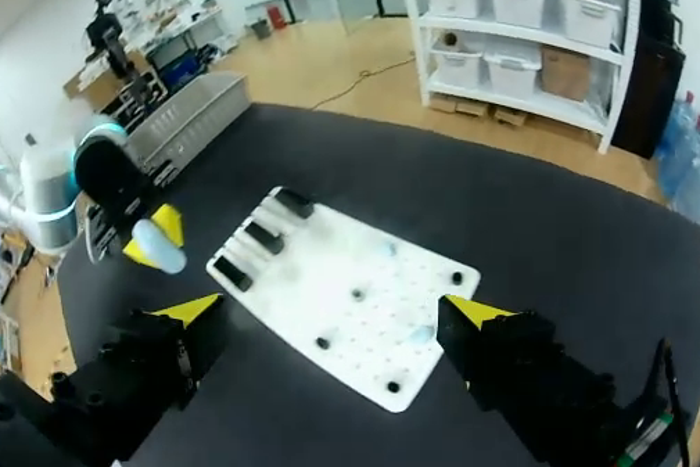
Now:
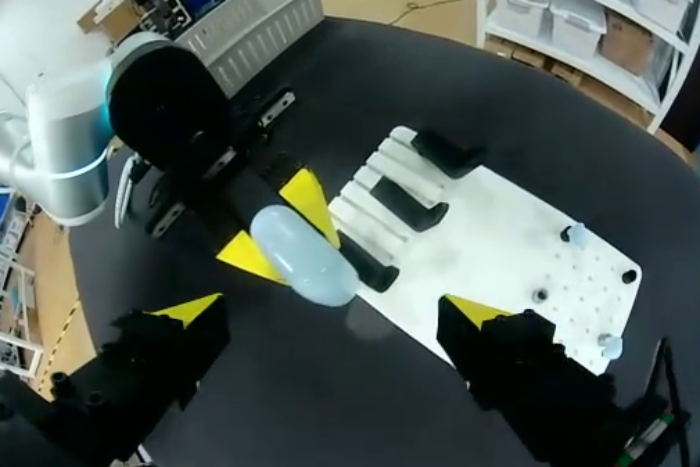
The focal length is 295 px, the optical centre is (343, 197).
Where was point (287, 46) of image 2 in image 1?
[224, 127]
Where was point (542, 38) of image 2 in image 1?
[482, 86]
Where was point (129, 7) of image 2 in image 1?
[110, 78]
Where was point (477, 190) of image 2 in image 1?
[321, 225]
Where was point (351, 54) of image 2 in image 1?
[261, 134]
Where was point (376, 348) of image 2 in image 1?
[246, 335]
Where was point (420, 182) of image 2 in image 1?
[283, 223]
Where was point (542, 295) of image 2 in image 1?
[360, 297]
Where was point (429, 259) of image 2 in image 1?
[281, 274]
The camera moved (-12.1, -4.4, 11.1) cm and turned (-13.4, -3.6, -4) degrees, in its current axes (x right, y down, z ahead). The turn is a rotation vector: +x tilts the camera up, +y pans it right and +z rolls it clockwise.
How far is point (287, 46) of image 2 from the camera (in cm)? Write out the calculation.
Match in image 1: (224, 127)
Lens distortion: too large to triangulate
Depth: about 44.9 cm
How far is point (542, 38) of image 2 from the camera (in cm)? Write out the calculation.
Match in image 1: (482, 86)
Lens distortion: too large to triangulate
Depth: about 109.7 cm
